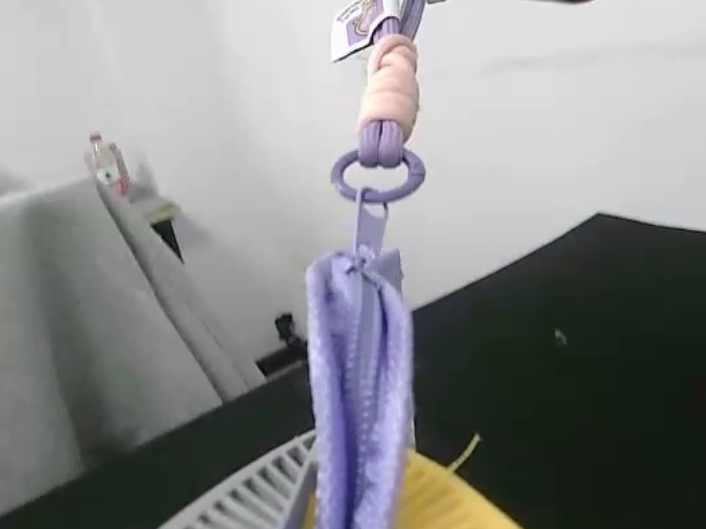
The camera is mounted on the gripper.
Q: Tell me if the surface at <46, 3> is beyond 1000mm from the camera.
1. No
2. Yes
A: 2. Yes
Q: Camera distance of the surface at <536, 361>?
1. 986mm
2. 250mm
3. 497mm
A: 3. 497mm
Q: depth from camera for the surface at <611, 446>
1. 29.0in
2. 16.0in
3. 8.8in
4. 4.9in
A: 2. 16.0in
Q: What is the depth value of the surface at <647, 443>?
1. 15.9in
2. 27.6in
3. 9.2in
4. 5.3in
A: 1. 15.9in
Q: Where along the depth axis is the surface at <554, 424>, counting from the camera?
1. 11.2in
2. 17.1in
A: 2. 17.1in
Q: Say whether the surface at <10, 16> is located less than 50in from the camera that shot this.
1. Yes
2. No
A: 2. No
